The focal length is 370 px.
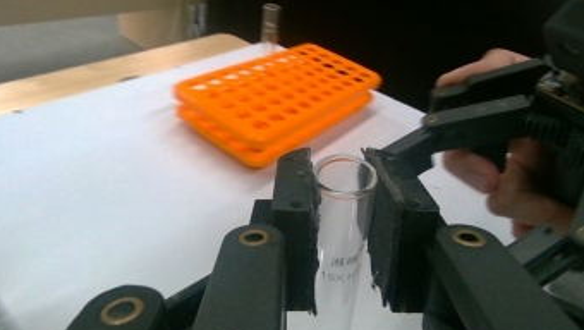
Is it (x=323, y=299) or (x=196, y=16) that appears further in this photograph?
(x=196, y=16)

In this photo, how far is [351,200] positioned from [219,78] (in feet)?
1.138

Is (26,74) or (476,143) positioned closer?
(476,143)

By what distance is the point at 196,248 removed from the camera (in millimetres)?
288

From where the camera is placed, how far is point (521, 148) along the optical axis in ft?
0.667

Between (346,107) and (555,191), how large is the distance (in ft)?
0.931

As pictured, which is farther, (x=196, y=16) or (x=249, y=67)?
(x=196, y=16)

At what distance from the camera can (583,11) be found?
137mm

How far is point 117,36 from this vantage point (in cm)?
214.5

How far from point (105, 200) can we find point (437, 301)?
29.9 cm

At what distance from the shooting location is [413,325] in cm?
26.4

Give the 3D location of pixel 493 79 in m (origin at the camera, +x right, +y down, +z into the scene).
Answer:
(0.107, -0.045, 0.196)

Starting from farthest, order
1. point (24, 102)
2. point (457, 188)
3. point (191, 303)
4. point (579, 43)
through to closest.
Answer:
point (24, 102) → point (457, 188) → point (579, 43) → point (191, 303)

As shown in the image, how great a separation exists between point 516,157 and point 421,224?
0.163 metres

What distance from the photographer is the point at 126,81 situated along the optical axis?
46.6 cm

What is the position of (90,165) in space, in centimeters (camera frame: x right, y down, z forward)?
(-18.2, 0.1, 34.0)

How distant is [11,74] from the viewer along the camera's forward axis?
1660mm

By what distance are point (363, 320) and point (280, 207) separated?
8.40 inches

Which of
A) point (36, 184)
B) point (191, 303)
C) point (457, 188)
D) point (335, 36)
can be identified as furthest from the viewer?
point (335, 36)

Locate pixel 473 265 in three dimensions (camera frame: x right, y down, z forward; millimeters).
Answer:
(32, 18, 65)

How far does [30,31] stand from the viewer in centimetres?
202.0

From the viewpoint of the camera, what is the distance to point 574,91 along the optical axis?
15.9 cm

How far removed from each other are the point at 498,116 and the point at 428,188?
23.1 cm
